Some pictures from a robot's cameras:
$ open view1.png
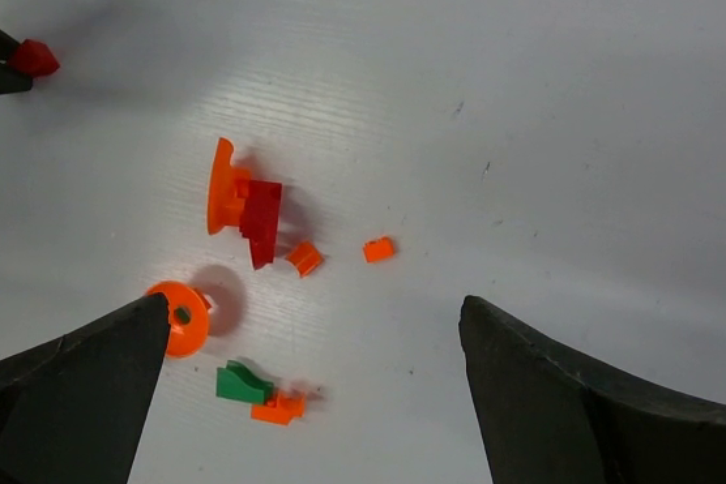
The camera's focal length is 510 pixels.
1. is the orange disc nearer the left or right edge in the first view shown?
Left.
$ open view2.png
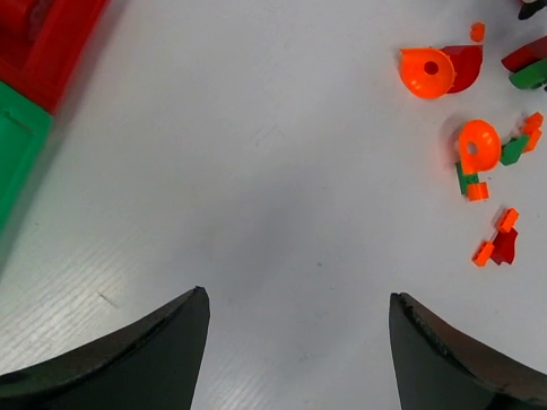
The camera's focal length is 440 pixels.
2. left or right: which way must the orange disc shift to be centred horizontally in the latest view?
Left.
